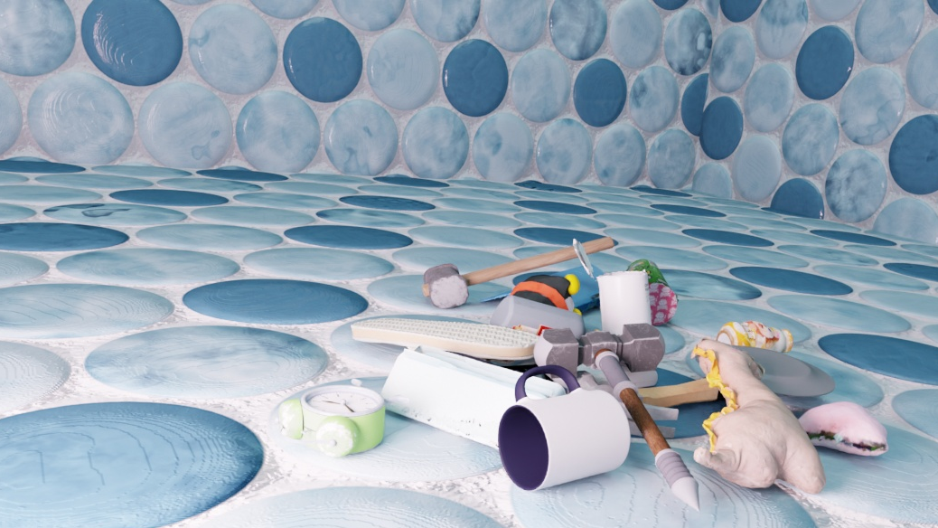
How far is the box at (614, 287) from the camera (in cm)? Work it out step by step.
Edge pixels: (588, 242), (621, 334)
Actual span across the view ≈ 14.8 cm
Span in pixels = √((621 - 588)² + (334 - 242)²) = 98 px
Focal length ≈ 830 px
Distance from the camera = focal length · actual span / span in pixels = 830 · 14.8 / 98 = 125.3 cm
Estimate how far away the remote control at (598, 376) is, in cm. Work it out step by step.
Edge pixels: (573, 373), (658, 379)
Actual span across the view ≈ 10.7 cm
Span in pixels = √((658 - 573)² + (379 - 373)²) = 85 px
Distance from the camera = focal length · actual span / span in pixels = 830 · 10.7 / 85 = 104.5 cm
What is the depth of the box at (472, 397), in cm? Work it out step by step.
Edge pixels: (404, 350), (565, 392)
Actual span across the view ≈ 17.4 cm
Span in pixels = √((565 - 404)² + (392 - 350)²) = 166 px
Distance from the camera = focal length · actual span / span in pixels = 830 · 17.4 / 166 = 87.0 cm
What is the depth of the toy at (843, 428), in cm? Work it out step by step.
Edge pixels: (798, 418), (887, 439)
Actual span across the view ≈ 10.2 cm
Span in pixels = √((887 - 798)² + (439 - 418)²) = 91 px
Distance from the camera = focal length · actual span / span in pixels = 830 · 10.2 / 91 = 93.0 cm
